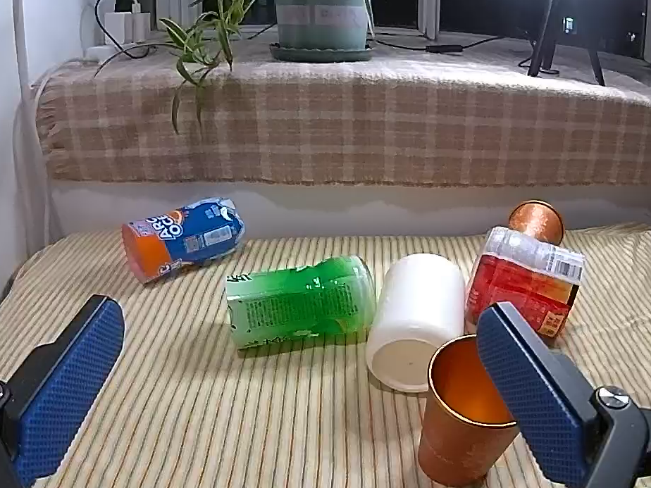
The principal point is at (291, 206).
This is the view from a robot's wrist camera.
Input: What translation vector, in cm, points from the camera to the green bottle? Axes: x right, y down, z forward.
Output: (0.2, 10.3, 32.6)
